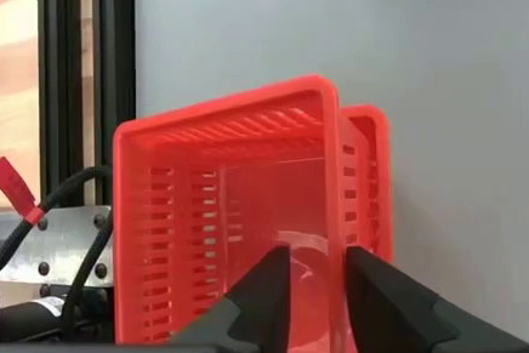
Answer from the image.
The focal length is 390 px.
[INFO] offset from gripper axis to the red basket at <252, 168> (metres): 0.025 to the left, 0.002 up
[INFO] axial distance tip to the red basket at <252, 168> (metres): 0.087
